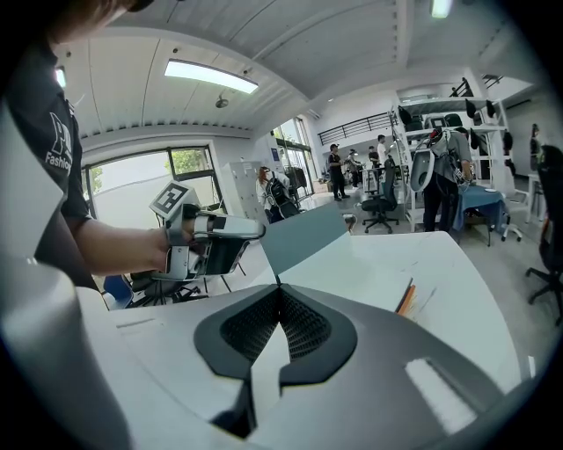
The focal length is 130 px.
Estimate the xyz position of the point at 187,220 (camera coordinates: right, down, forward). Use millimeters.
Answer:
(-142, -1, 176)

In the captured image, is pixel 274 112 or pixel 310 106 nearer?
pixel 310 106

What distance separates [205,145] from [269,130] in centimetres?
165.1

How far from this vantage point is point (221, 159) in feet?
9.136

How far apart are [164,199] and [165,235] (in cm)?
5.6

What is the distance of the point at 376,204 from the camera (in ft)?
6.040

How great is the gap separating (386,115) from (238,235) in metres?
8.307

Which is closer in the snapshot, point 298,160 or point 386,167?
point 386,167

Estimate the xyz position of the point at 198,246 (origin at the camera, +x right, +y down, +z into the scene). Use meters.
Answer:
(-0.133, 0.040, 0.189)

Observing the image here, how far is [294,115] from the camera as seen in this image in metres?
2.536

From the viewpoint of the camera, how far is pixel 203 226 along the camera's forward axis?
180 mm

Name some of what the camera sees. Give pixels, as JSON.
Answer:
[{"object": "grey leaf", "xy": [303, 236]}]

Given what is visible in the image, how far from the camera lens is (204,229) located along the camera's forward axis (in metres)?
0.179

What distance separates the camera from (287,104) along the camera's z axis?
2.380 m

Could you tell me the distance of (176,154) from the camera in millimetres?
2228

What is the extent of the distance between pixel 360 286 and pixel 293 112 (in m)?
3.347

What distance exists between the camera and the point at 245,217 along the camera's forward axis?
9.111 feet

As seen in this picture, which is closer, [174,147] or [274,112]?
[174,147]
